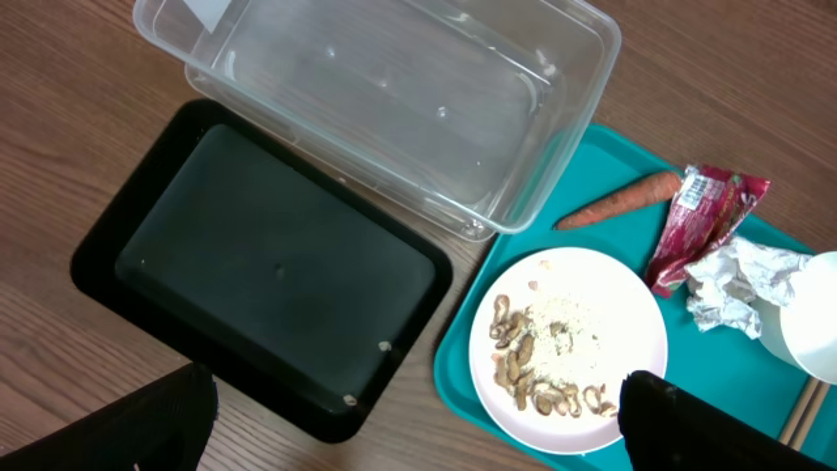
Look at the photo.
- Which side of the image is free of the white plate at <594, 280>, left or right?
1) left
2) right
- 1
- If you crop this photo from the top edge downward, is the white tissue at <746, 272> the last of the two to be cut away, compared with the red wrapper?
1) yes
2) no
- 1
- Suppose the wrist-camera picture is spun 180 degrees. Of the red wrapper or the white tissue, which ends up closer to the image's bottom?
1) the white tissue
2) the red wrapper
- 2
